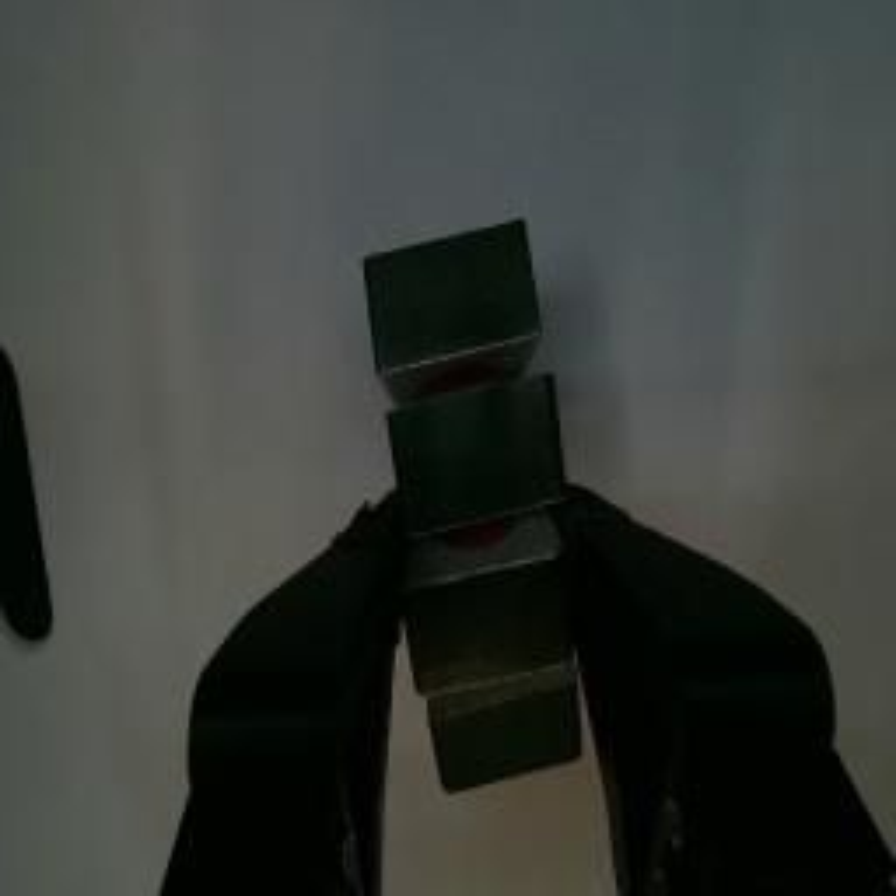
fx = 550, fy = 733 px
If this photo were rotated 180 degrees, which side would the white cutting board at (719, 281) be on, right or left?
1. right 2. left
2
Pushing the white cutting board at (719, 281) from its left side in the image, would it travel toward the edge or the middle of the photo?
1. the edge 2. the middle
1
